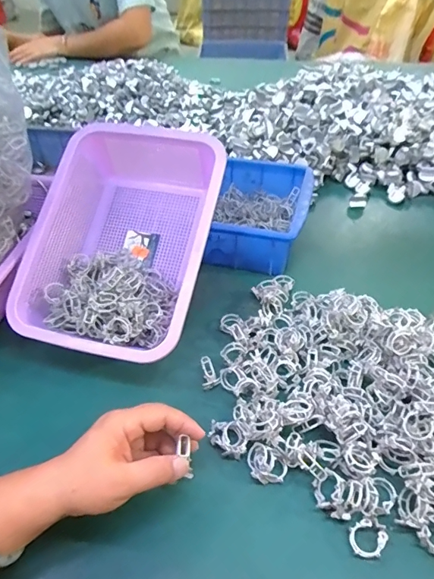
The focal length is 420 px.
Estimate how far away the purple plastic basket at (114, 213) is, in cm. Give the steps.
Edge pixels: (146, 125), (84, 353)
True size ≈ 27.3 cm
Apparent size = √((146 - 84)² + (353 - 125)²) = 236 px
Depth = focal length · true size / apparent size = 420 · 27.3 / 236 = 48.6 cm
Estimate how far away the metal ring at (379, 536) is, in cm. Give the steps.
Edge pixels: (369, 517), (369, 559)
True size ≈ 3.3 cm
Apparent size = 559 - 517 = 42 px
Depth = focal length · true size / apparent size = 420 · 3.3 / 42 = 33.0 cm
